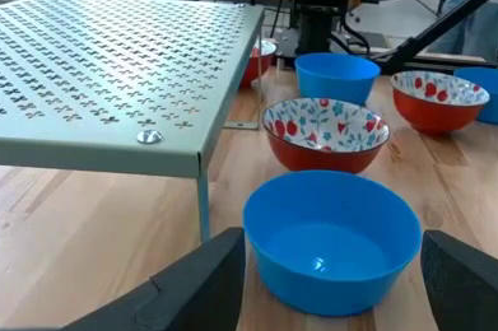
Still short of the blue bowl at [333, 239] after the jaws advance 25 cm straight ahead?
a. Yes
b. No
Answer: b.
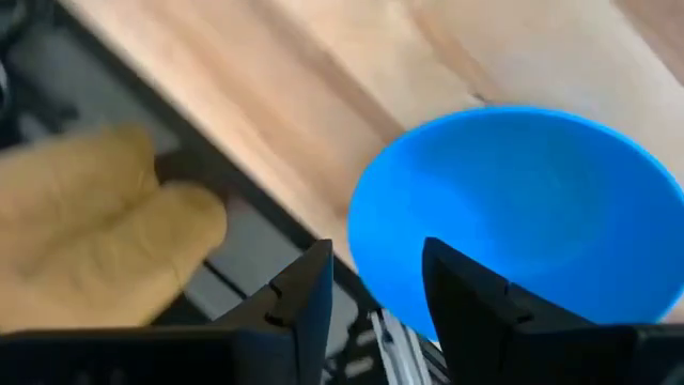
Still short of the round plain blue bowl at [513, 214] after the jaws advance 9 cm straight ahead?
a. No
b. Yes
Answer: a.
